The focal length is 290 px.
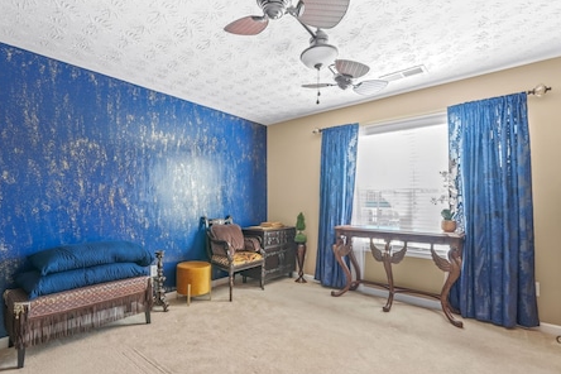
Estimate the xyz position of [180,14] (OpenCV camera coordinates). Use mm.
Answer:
(-754, -1256, 2159)

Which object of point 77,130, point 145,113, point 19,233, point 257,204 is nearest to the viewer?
point 19,233

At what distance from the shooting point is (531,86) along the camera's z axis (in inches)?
129

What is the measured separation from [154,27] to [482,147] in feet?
11.2

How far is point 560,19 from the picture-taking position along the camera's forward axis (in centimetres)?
254

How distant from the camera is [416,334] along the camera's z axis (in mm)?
2880

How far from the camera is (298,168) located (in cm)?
493

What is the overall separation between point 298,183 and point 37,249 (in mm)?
3586

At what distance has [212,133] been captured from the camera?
14.2 feet

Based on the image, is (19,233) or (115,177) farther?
(115,177)

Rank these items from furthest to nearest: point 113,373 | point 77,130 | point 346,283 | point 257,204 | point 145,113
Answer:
point 257,204, point 346,283, point 145,113, point 77,130, point 113,373

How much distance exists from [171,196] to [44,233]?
145 centimetres

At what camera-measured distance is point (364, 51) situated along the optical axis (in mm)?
2895

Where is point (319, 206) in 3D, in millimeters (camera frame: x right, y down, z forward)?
(554, 323, 4647)

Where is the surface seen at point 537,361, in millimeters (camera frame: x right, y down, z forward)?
(1967, 1373, 2465)

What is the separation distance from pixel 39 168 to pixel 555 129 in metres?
4.88

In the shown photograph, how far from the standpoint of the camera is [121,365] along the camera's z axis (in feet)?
6.66

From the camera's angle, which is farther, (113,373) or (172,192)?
(172,192)

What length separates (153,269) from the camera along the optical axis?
3.29 m

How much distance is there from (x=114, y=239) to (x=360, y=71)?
9.75 ft

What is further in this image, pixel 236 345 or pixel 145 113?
pixel 145 113

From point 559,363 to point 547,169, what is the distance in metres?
1.71

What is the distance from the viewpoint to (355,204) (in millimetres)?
4394
